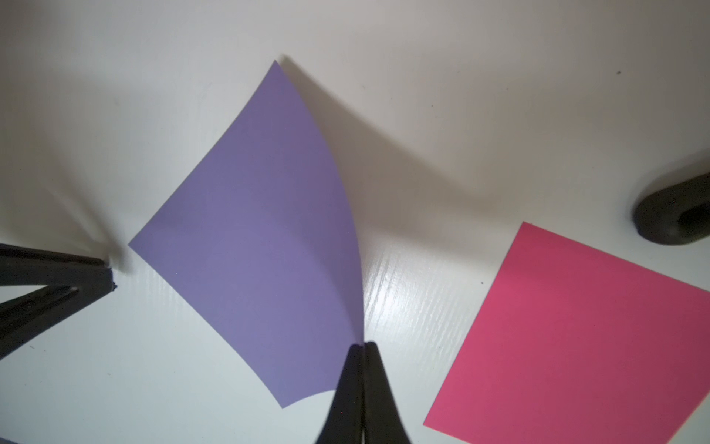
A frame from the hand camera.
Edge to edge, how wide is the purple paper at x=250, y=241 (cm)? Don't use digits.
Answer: Thirteen centimetres
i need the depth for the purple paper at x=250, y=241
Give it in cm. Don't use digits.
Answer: Fifteen centimetres
